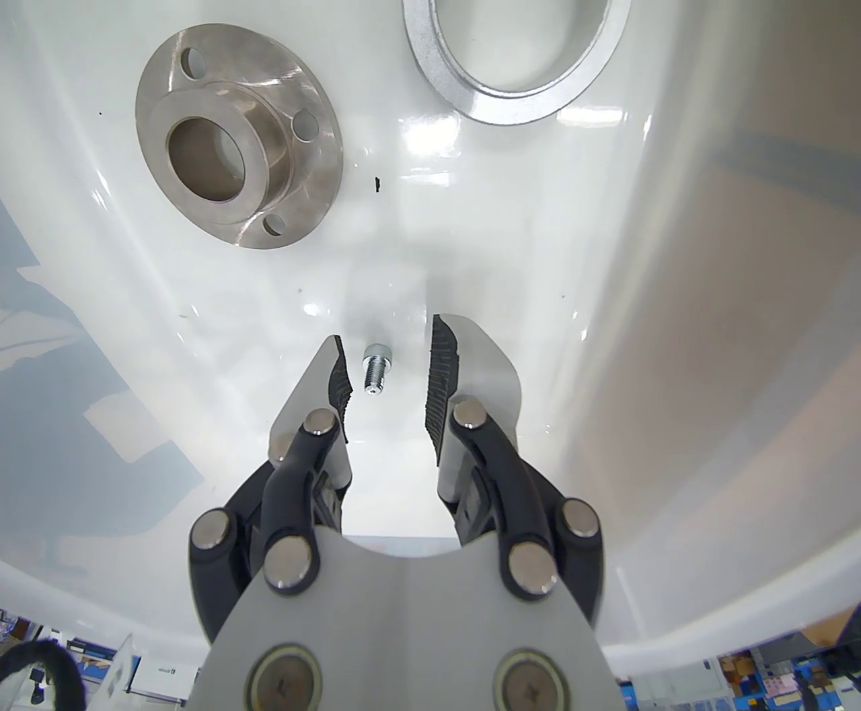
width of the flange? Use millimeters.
I'd say 48 mm.

